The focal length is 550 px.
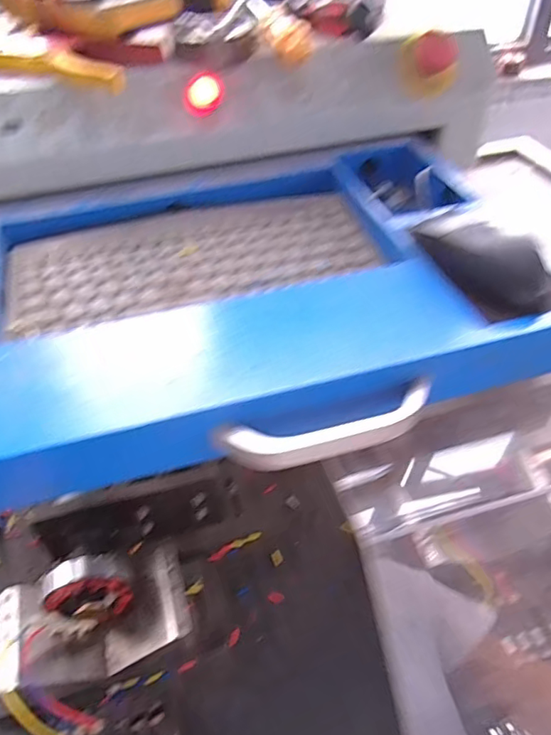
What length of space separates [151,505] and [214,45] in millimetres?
439

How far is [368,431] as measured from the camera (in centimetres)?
33.3

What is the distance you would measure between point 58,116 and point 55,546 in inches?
16.01

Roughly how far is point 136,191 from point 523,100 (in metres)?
1.161

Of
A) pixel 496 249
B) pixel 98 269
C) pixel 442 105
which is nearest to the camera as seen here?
pixel 496 249

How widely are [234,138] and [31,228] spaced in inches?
7.93

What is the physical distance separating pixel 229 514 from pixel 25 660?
26.8 cm

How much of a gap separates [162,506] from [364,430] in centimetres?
31.1

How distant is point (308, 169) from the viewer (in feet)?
1.729

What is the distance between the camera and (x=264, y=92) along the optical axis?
51.5 cm

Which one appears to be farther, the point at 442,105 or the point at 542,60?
the point at 542,60

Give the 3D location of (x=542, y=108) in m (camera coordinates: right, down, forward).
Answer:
(0.621, -0.602, 1.338)

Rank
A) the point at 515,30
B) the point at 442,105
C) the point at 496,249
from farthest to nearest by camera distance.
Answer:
the point at 515,30 > the point at 442,105 > the point at 496,249

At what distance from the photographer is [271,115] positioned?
0.524 m

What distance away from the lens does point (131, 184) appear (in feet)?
1.684

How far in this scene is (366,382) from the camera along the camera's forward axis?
0.347 m

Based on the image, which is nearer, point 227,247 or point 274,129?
point 227,247

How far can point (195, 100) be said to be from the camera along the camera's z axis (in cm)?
49.7

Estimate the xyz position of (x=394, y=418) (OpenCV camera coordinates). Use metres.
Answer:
(0.073, 0.032, 0.336)

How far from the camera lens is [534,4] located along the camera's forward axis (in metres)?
1.293

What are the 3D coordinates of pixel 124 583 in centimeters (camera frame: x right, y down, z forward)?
(-15.0, 21.4, 52.4)

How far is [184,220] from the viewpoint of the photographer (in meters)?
0.490
